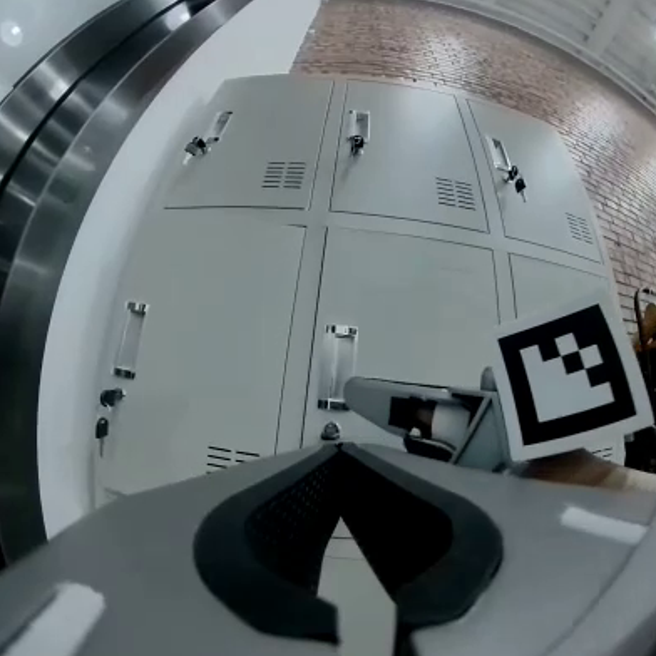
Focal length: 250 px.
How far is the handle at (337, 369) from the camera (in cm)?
31.5
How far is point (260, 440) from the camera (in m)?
0.289
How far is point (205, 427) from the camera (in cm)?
28.9
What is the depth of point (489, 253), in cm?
35.0
